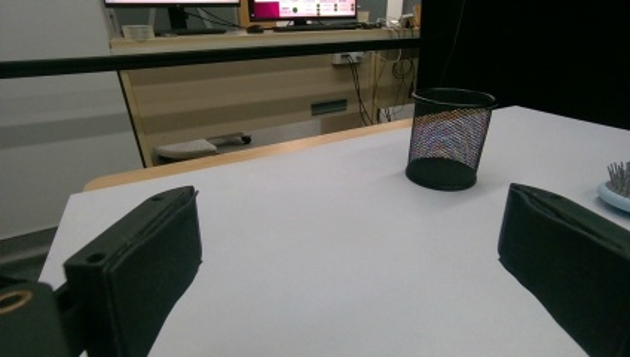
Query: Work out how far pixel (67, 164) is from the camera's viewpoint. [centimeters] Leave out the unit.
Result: 121.5
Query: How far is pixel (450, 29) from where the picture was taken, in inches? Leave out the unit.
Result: 56.1
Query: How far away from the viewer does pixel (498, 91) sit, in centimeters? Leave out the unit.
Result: 144.1
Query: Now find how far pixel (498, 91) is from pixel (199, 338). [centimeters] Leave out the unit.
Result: 161.2
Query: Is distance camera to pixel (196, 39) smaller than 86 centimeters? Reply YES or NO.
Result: NO
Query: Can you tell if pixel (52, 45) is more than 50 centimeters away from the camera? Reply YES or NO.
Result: YES
